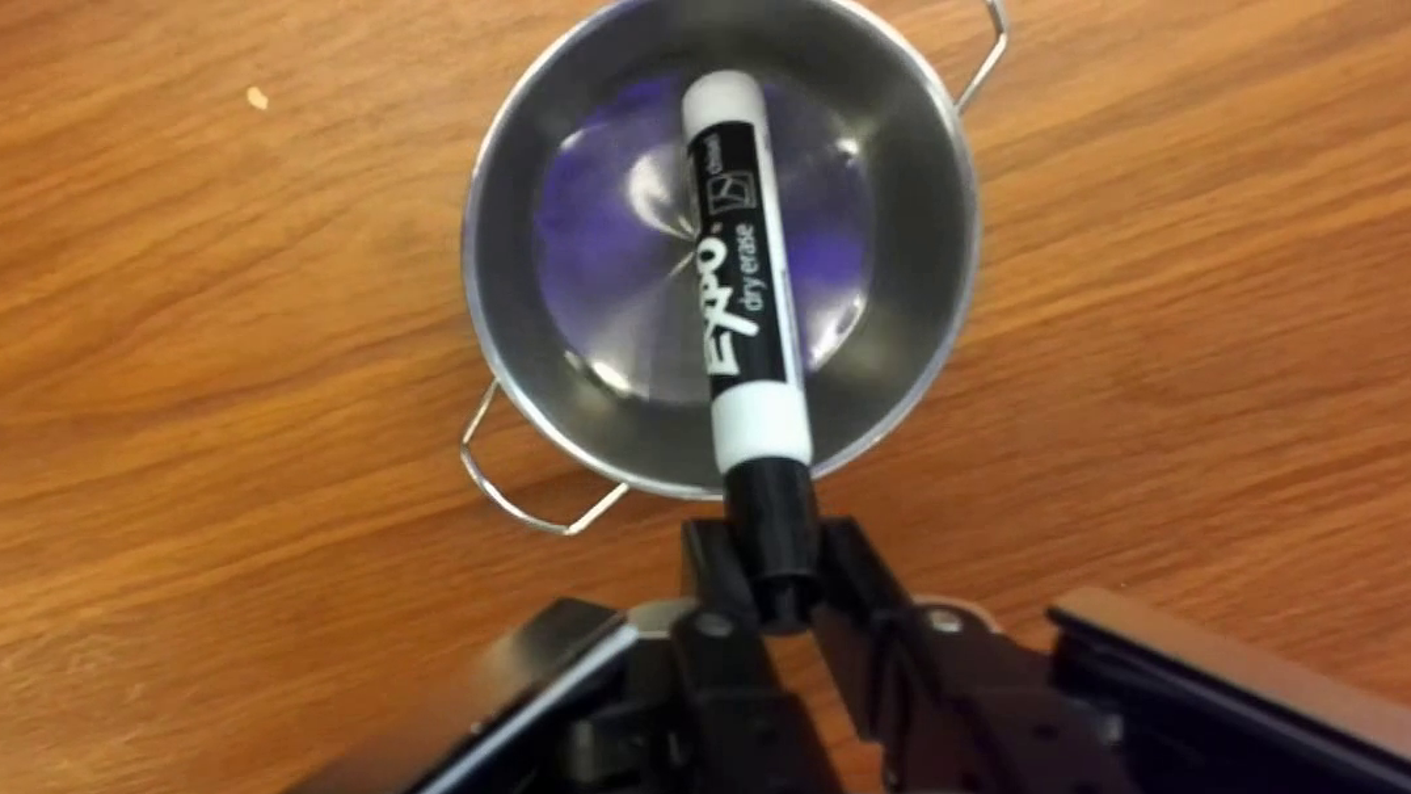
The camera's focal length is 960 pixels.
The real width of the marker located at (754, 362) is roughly 17 mm.
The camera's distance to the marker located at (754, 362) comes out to 172 mm.
